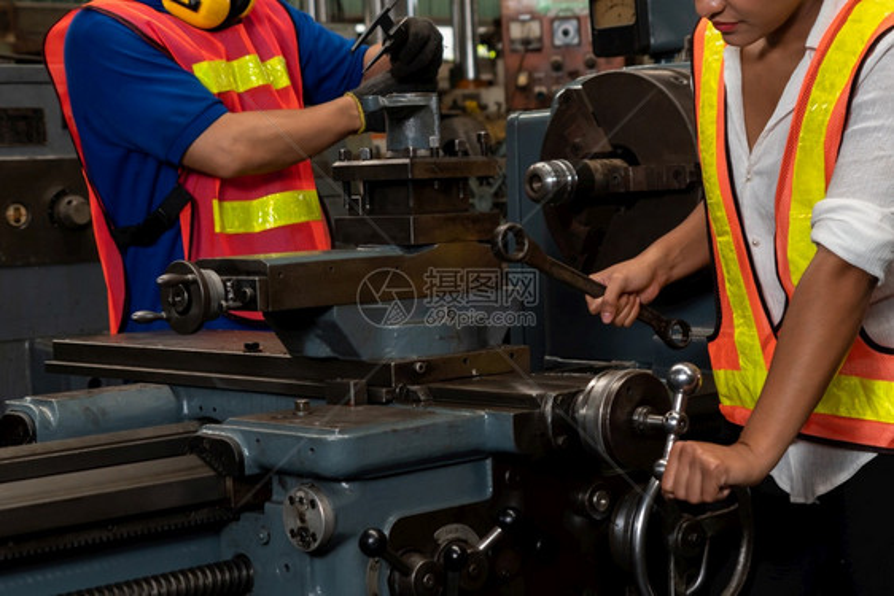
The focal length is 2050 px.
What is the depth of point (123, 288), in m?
3.569
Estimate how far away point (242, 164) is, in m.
3.397
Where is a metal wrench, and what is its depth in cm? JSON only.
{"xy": [579, 280], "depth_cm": 269.2}
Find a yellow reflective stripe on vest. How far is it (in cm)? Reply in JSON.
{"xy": [724, 234], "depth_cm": 258.7}
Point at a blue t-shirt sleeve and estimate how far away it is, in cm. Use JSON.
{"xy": [126, 85], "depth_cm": 342.6}
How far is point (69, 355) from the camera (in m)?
3.203
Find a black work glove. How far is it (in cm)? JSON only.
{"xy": [380, 91], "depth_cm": 335.2}
